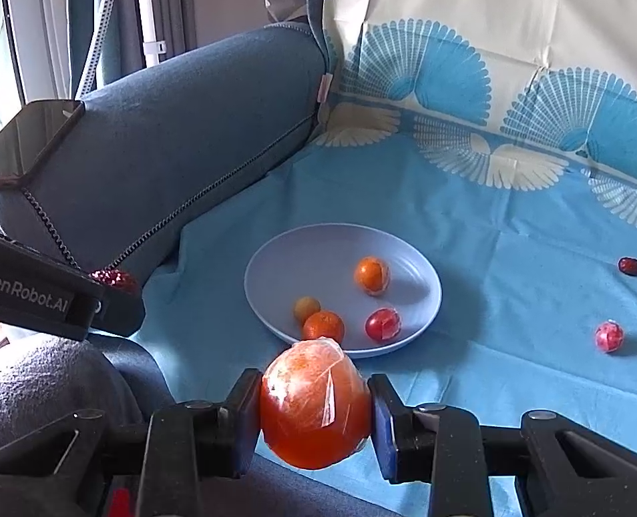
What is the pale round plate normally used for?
Serving or holding food.
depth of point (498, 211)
Roughly 65.9 cm
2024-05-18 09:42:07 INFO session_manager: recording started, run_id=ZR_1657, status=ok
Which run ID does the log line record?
The run ID is ZR_1657.
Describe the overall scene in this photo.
A black gripper holds a shiny orange-red ball-shaped item in front of a sofa covered with a blue and cream patterned cloth. Behind it, a pale plate holds a few small round items, and a couple of red ones lie on the cloth to the right. Another black device reaches in from the left, near the blue-grey sofa arm.
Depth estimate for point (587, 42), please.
Roughly 65.7 cm
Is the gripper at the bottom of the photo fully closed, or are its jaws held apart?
Its jaws are held apart, partly open around an object.
